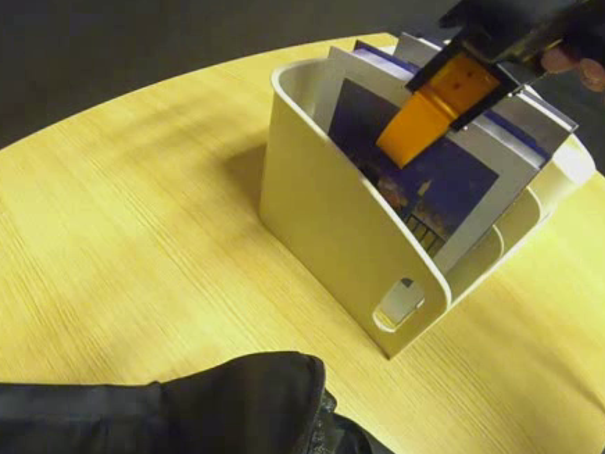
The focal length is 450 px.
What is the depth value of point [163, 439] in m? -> 0.293 m from the camera.
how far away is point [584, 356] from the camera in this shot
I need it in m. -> Roughly 0.481 m.
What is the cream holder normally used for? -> Storing books, magazines or files
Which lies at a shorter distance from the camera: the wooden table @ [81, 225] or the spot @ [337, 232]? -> The spot @ [337, 232].
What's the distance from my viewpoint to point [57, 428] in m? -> Somewhere near 0.269 m.
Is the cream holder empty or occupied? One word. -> Occupied
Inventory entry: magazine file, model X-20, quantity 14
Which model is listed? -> The listed model is X-20.
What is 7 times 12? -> 7 times 12 is 84.
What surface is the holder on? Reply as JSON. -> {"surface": "light wooden table"}
